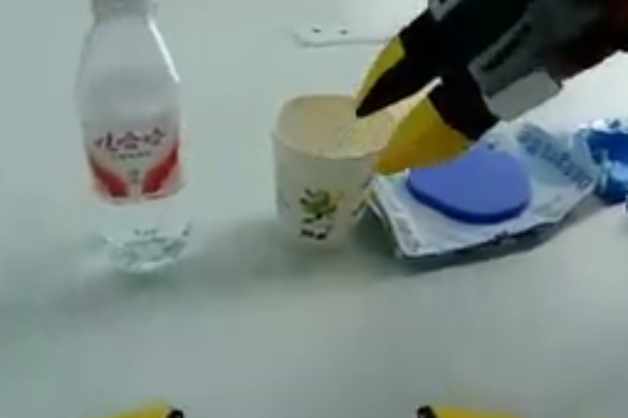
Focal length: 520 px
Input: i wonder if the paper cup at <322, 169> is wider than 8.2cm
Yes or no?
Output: No
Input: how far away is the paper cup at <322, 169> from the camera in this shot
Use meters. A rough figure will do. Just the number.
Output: 0.28
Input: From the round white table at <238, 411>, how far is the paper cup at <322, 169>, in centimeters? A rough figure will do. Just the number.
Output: 13
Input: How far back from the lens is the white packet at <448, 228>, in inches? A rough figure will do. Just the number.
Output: 14
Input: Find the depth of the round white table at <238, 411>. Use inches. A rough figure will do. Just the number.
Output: 9
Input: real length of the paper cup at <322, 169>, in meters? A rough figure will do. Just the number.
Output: 0.09
